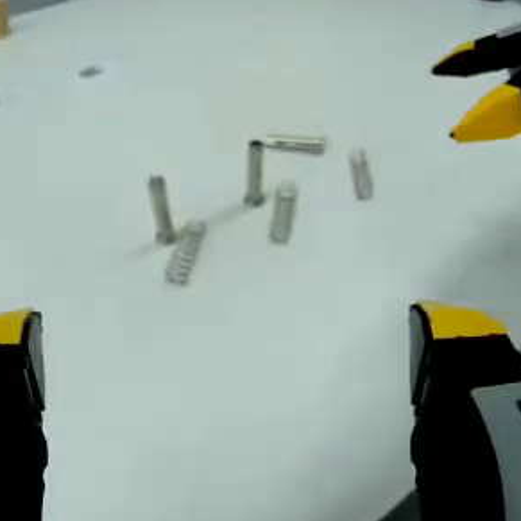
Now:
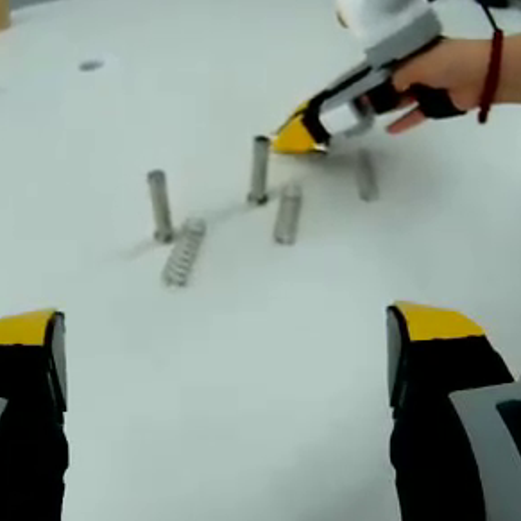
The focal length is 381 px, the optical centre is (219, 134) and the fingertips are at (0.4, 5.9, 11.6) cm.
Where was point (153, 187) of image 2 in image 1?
[153, 191]
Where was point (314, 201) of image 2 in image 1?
[308, 200]
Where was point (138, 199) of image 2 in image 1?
[140, 204]
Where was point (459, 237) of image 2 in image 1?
[452, 232]
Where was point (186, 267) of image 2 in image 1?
[187, 267]
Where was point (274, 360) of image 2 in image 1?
[273, 353]
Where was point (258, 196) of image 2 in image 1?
[254, 197]
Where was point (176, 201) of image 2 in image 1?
[176, 204]
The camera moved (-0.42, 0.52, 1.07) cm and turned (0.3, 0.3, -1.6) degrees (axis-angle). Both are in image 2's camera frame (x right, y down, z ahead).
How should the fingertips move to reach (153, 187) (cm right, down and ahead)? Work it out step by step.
Same point in image 1: (153, 191)
Lens distortion: small
Without the rotation = (153, 191) rotated by (-0.3, -0.3, 1.6) degrees = (149, 191)
Disparity in x = 149 − 153 = -4 px, too small to triangulate
Depth ≈ 23.8 cm
Right of the camera = (x − centre x) × depth ÷ focal length = (153 − 219) × 23.8 ÷ 381 = -4.1 cm
Down from the camera = (y − centre y) × depth ÷ focal length = (187 − 134) × 23.8 ÷ 381 = 3.3 cm
Offset = (right, down, depth) − fingertips = (-4.1, 3.3, 23.8) − (0.4, 5.9, 11.6) = (-4.5, -2.6, 12.2) cm
Would closing now pinch that exact spot? no
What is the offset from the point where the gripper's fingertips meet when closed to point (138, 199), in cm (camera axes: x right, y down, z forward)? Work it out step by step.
Same point in image 1: (140, 204)
Lens distortion: small
Without the rotation = (140, 204) rotated by (-0.3, -0.3, 1.6) degrees = (136, 204)
Disparity in y = 204 − 199 = 5 px, too small to triangulate
Depth ≈ 30.2 cm
Right of the camera ≈ -6.5 cm
Down from the camera ≈ 5.3 cm
Offset = (right, down, depth) − fingertips = (-6.5, 5.3, 30.2) − (0.4, 5.9, 11.6) = (-6.9, -0.6, 18.6) cm
Would closing now pinch that exact spot? no
